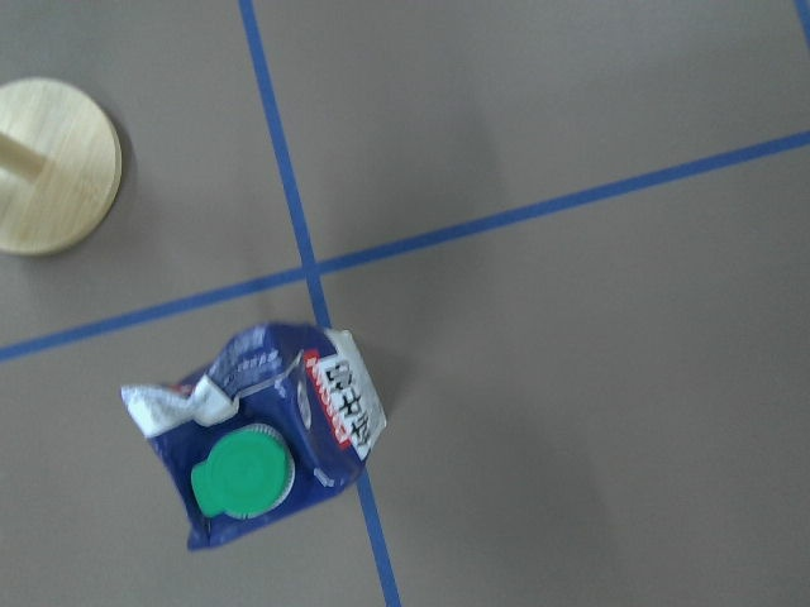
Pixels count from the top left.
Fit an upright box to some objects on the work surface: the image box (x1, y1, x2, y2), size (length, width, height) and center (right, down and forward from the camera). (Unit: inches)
- blue milk carton: [122, 324, 386, 550]; [3.0, 2.8, 8.0]; [-2.2, 2.3, 12.6] in

